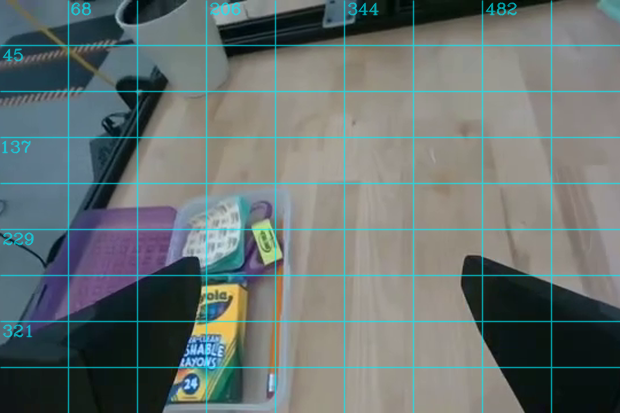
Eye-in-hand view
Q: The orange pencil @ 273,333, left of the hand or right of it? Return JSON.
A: {"answer": "left"}
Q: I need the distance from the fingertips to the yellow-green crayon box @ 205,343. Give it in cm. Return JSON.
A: {"answer_cm": 24.8}
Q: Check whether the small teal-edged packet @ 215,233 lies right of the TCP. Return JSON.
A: {"answer": false}
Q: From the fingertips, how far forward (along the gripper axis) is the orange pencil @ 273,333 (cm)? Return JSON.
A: {"answer_cm": 19.0}
